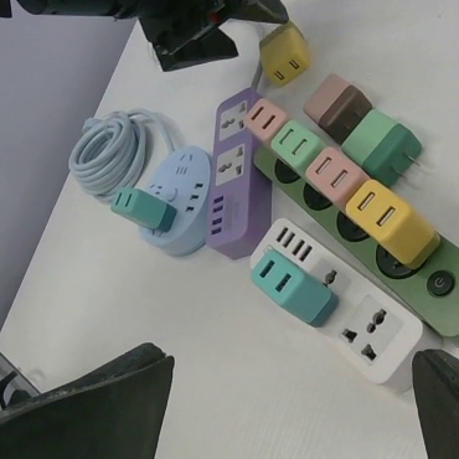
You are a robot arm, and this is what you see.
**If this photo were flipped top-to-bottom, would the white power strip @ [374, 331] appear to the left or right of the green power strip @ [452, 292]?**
left

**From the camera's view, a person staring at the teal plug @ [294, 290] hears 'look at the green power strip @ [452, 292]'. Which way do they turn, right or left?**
right

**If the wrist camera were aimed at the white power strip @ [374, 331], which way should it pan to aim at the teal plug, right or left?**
left

